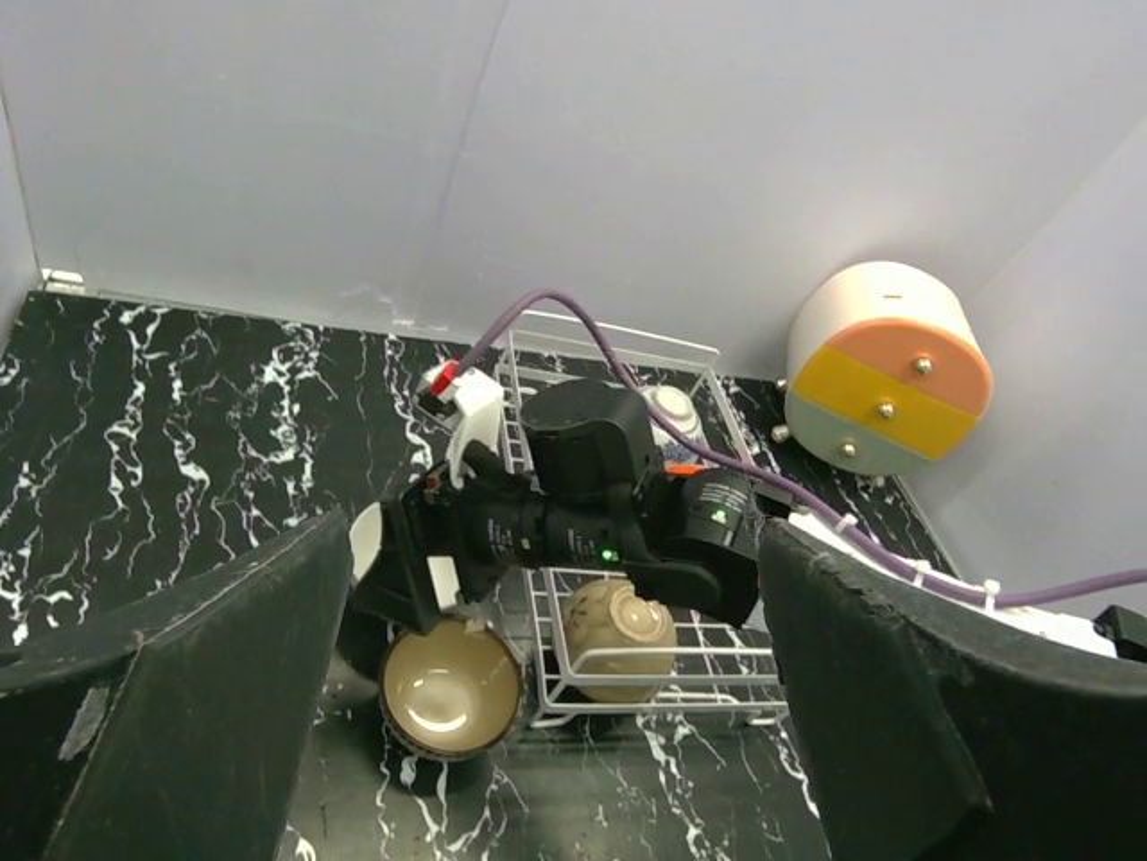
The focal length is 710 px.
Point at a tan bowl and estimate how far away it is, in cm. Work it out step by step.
Position in the image: (452, 689)
Opposite edges: (380, 689), (524, 689)
Size in pixels = 524 - 380 = 144 px
Actual size ≈ 11.0 cm
Depth = focal length · actual size / size in pixels = 710 · 11.0 / 144 = 54.2 cm
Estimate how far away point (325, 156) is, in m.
0.719
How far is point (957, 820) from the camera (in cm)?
7.4
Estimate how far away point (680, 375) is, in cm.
102.7
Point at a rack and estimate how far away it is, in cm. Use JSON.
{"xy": [710, 677], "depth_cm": 56.4}
